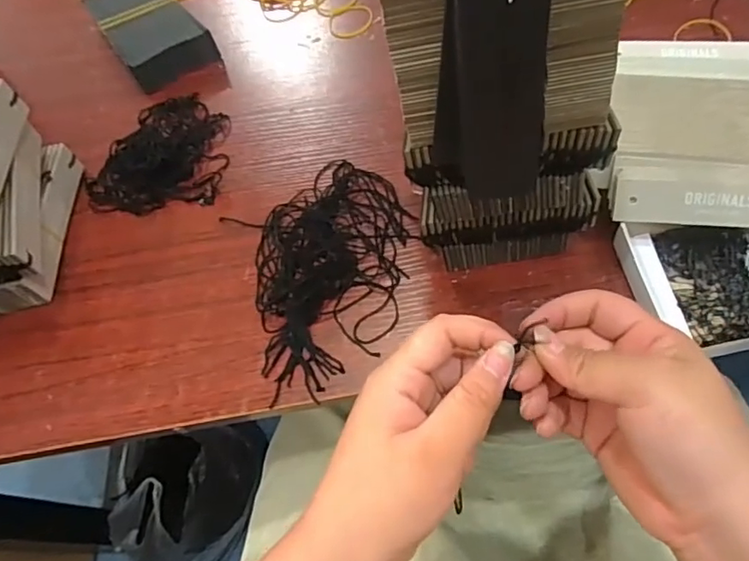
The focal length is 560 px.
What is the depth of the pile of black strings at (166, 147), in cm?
47.2
